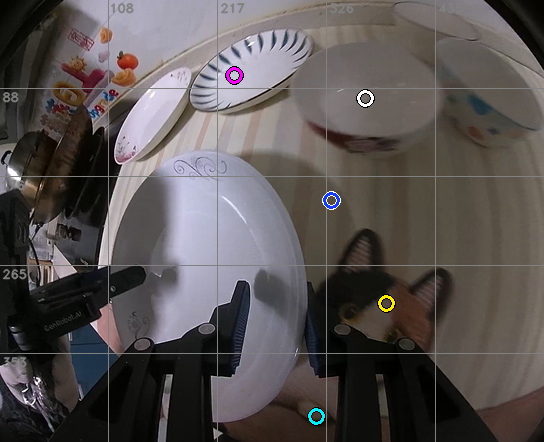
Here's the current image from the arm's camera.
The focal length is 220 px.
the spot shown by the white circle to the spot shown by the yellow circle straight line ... 17.7 centimeters
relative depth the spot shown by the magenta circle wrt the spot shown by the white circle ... 8.3 centimeters
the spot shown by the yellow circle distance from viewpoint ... 12.6 centimeters
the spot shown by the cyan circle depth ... 11.6 centimeters
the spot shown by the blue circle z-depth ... 15.9 centimeters
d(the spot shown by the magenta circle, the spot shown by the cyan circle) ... 39.2 centimeters
